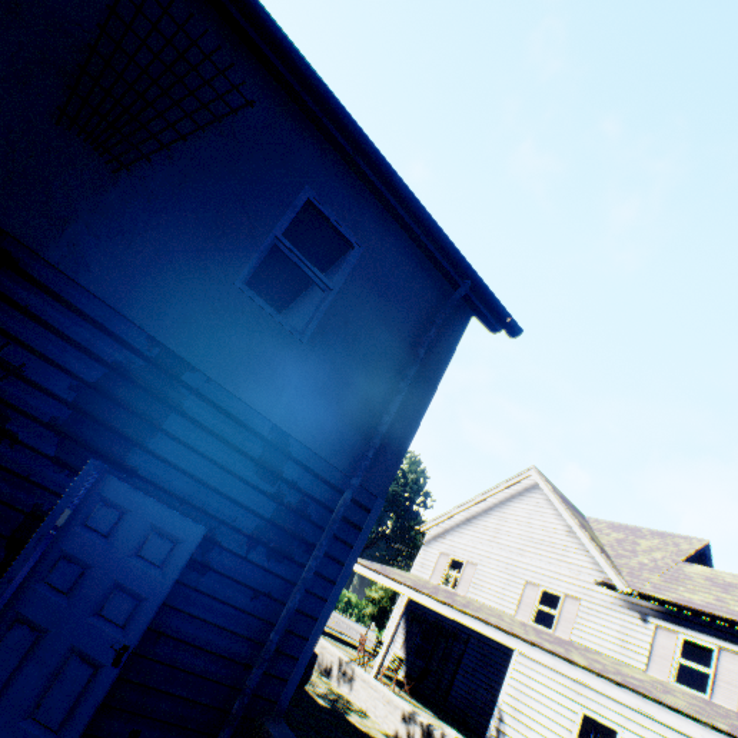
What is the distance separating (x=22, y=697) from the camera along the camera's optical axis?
327 centimetres

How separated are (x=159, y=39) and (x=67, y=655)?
18.7 ft

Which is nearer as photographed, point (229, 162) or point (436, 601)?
point (229, 162)

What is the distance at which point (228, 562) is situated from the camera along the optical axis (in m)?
4.62

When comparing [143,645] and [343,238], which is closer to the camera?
[143,645]

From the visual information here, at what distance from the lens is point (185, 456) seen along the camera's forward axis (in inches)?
175

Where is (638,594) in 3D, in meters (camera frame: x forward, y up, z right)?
(15.99, -7.94, 9.45)

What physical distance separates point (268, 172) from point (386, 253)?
5.98 ft

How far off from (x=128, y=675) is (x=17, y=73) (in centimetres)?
538

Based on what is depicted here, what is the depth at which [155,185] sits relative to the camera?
178 inches

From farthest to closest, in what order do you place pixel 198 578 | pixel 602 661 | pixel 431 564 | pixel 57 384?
pixel 431 564 → pixel 602 661 → pixel 198 578 → pixel 57 384

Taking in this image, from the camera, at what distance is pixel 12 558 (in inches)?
140

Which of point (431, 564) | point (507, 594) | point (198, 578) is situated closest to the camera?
point (198, 578)

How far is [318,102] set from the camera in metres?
5.40

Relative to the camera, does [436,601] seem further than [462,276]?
Yes

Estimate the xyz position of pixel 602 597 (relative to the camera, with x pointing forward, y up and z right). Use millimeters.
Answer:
(17063, -8611, 8770)

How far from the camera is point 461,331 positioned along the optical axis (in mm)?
7064

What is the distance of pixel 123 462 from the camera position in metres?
4.12

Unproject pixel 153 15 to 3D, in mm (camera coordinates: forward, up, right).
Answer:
(4668, 3468, -2130)

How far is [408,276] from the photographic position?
6.48 metres

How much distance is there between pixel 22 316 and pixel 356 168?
4.08 metres

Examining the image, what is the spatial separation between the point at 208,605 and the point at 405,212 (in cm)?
522

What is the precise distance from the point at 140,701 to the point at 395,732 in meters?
11.2
